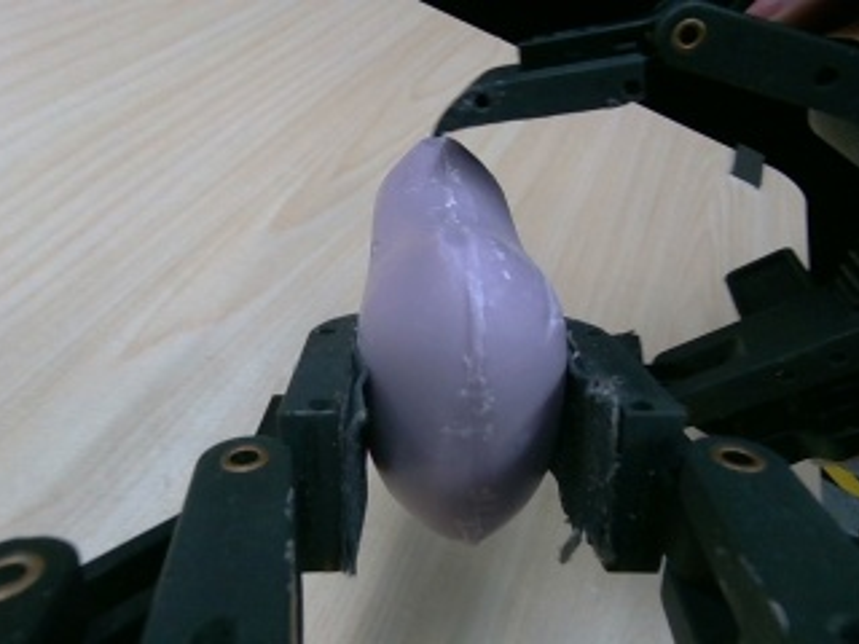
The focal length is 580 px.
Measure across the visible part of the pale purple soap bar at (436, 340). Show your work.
Real size ~ 3.2 cm
Endpoints: (358, 340), (567, 340)
Size in the image = 567 - 358 = 209 px
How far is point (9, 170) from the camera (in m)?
0.245
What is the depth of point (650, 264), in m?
0.317
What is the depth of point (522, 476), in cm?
8.6
